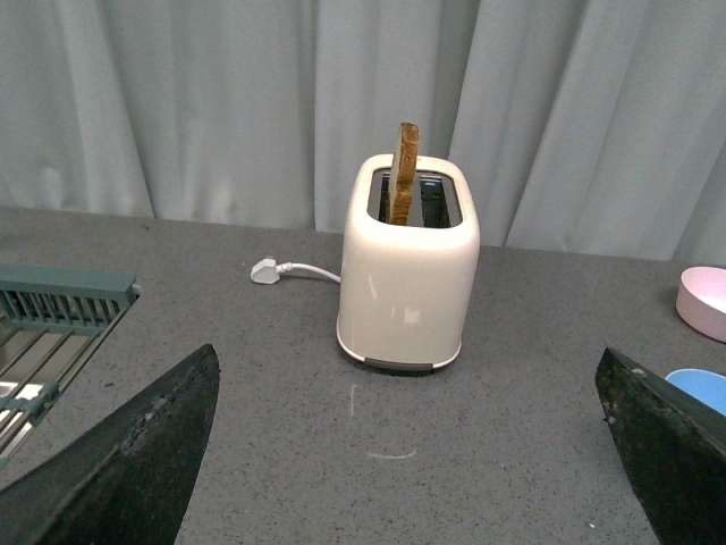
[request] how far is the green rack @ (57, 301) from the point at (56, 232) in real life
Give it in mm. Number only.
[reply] 167
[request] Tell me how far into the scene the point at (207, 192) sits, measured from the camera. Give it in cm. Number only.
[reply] 72.0
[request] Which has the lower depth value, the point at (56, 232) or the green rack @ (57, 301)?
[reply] green rack @ (57, 301)
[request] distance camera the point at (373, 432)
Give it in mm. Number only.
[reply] 416
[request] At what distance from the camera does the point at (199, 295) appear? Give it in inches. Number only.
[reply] 22.7
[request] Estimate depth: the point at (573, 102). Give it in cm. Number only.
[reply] 57.1
